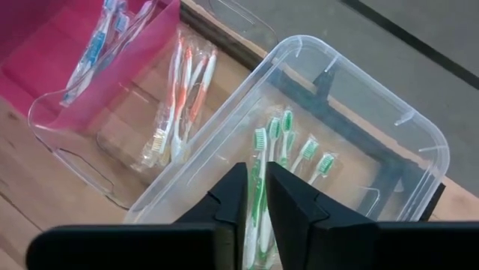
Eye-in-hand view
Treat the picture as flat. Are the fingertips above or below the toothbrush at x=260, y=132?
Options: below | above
below
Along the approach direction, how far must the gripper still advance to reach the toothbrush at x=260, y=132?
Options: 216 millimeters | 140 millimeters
216 millimeters
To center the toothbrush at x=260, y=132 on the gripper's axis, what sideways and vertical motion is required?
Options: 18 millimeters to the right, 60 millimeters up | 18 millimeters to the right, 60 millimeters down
18 millimeters to the right, 60 millimeters down
